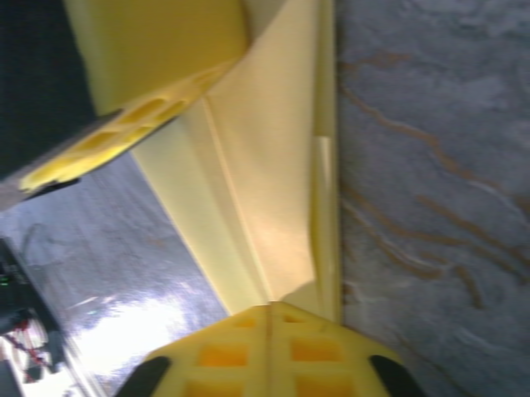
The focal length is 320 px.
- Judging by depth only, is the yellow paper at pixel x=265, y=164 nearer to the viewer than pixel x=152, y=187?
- yes
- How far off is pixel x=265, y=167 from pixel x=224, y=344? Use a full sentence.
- The real-world distance between pixel x=224, y=344 and pixel x=265, y=167 is approximately 43 mm.
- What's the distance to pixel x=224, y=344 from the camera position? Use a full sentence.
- Pixel x=224, y=344 is at a depth of 71 mm.
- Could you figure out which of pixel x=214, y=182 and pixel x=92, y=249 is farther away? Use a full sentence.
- Between pixel x=214, y=182 and pixel x=92, y=249, the greater distance from the camera belongs to pixel x=92, y=249.
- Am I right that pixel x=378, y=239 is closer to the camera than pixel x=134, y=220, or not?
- yes
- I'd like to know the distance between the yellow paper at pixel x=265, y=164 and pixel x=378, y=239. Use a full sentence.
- The segment joining the yellow paper at pixel x=265, y=164 and pixel x=378, y=239 has a length of 33 mm.
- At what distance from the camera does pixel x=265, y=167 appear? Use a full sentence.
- The photo places pixel x=265, y=167 at a depth of 83 mm.
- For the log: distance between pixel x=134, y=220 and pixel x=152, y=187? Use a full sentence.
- In the real scene, pixel x=134, y=220 and pixel x=152, y=187 are separated by 28 mm, point to point.
